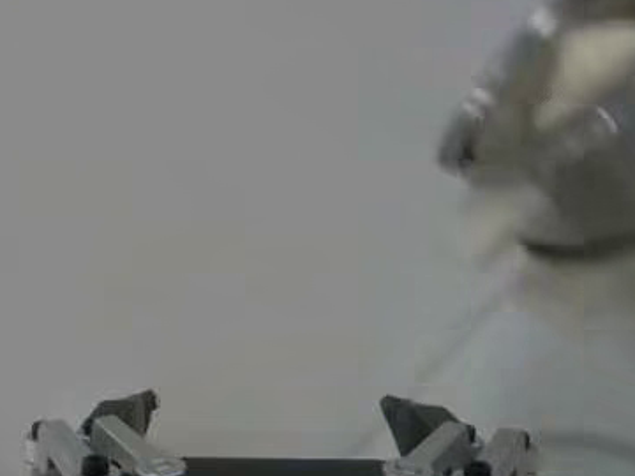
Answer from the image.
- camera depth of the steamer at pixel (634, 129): 23.9 centimetres
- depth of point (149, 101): 62.6 centimetres
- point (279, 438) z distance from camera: 70.3 centimetres
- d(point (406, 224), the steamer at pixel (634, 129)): 42.9 centimetres
